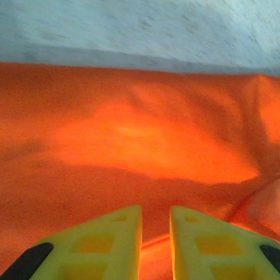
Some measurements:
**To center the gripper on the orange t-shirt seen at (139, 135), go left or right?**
The orange t-shirt seen at (139, 135)? left.

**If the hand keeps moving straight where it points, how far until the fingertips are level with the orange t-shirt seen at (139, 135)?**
0.079 meters or so.

